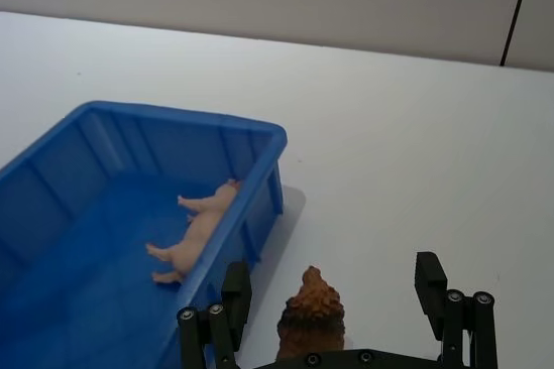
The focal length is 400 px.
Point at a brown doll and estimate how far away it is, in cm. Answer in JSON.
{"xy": [310, 318], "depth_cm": 18.5}
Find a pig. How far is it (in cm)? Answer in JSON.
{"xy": [202, 226], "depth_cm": 27.6}
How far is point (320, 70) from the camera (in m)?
0.475
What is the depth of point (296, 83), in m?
0.459
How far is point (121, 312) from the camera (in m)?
0.261
